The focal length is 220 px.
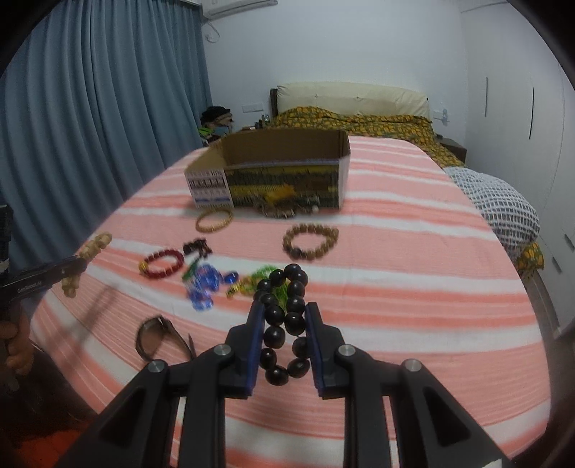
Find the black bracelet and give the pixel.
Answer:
[285, 320]

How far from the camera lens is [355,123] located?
184.6cm

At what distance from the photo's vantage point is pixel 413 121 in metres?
1.70

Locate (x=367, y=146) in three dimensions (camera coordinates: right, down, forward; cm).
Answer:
(26.5, -32.2, 60.7)

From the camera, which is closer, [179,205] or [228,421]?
[228,421]

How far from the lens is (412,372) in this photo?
5.7cm

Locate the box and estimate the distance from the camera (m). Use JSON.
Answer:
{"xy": [284, 179], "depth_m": 0.336}

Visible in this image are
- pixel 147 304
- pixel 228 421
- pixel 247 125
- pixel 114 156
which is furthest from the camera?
pixel 247 125

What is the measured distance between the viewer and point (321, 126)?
6.050 ft

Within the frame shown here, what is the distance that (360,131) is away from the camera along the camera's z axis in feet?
5.78

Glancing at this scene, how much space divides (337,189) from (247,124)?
261.3 centimetres

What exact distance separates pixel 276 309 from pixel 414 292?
0.608 ft

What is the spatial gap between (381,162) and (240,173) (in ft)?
1.22

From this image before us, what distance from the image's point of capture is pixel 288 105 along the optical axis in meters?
2.02

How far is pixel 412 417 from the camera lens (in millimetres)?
41

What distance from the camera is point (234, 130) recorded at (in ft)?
8.16

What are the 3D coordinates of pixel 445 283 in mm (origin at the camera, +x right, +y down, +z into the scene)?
(199, 42, 216)

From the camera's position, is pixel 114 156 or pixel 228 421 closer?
pixel 228 421

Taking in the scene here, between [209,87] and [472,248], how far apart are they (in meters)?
3.03
